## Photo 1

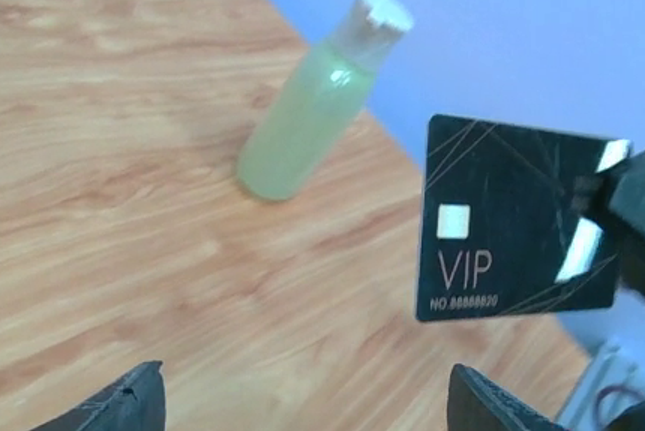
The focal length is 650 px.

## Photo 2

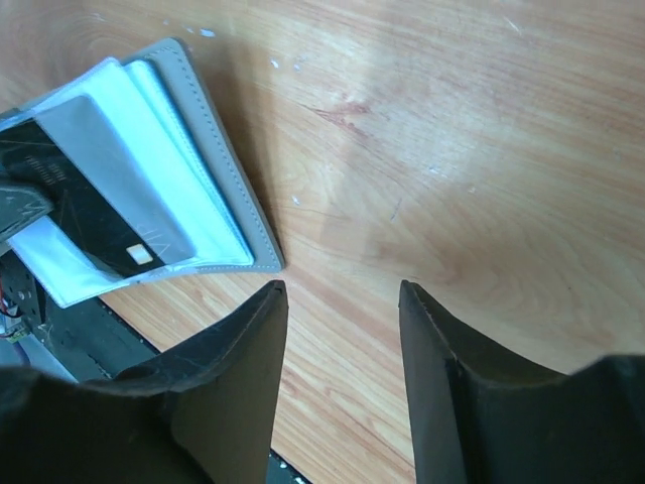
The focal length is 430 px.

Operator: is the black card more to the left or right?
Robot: left
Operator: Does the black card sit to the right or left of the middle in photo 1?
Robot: right
